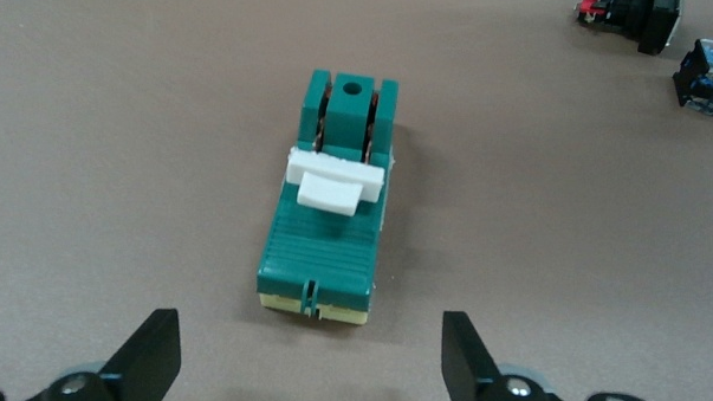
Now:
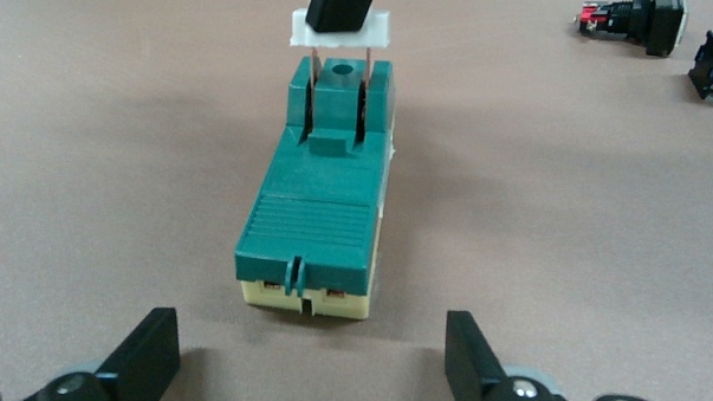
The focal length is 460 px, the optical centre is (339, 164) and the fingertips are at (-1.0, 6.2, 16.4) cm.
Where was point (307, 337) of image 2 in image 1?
[315, 338]
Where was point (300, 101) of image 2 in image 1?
[313, 119]
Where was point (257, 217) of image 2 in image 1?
[275, 238]
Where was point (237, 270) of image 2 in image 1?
[258, 285]
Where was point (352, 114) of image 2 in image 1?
[360, 134]
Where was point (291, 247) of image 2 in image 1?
[306, 271]
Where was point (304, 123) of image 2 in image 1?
[315, 139]
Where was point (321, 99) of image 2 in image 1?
[332, 120]
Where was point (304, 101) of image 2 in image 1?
[316, 119]
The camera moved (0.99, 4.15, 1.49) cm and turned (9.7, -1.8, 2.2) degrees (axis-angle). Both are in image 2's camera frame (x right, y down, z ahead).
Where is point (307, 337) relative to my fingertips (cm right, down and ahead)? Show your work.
Match in image 1: (315, 338)
Lens distortion: small
With the camera's turn undone = (315, 338) rotated by (-9.7, 1.8, -2.2) degrees = (337, 434)
Shift in y = 434 − 337 = 97 px
Pixels from centre = 434 − 164 = 270 px
Depth = (focal length × move down − pixels from centre × move ahead) ÷ shift = (460 × 4.15 − 270 × 1.49) ÷ 97 = (1909 − 402.3) ÷ 97 = 1506.7 ÷ 97 = 15.5 cm
Right of the camera = (x − centre x) × depth ÷ focal length = (307 − 339) × 15.5 ÷ 460 = -1.1 cm
Down from the camera = (y − centre y) × depth ÷ focal length = (337 − 164) × 15.5 ÷ 460 = 5.8 cm
Offset = (right, down, depth) − fingertips = (-1.1, 5.8, 15.5) − (-1.0, 6.2, 16.4) = (-0.1, -0.4, -0.9) cm
Between the fingers? yes
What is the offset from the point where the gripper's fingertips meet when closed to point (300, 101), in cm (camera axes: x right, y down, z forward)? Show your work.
Match in image 1: (313, 119)
Lens distortion: small
With the camera's turn undone = (313, 119) rotated by (-9.7, 1.8, -2.2) degrees = (327, 198)
Shift in y = 198 − 101 = 97 px
Pixels from centre = 198 − 164 = 34 px
Depth = (focal length × move down − pixels from centre × move ahead) ÷ shift = (460 × 4.15 − 34 × 1.49) ÷ 97 = (1909 − 50.66) ÷ 97 = 1858.34 ÷ 97 = 19.2 cm
Right of the camera = (x − centre x) × depth ÷ focal length = (300 − 339) × 19.2 ÷ 460 = -1.6 cm
Down from the camera = (y − centre y) × depth ÷ focal length = (101 − 164) × 19.2 ÷ 460 = -2.6 cm
Offset = (right, down, depth) − fingertips = (-1.6, -2.6, 19.2) − (-1.0, 6.2, 16.4) = (-0.6, -8.8, 2.8) cm
Between the fingers? no
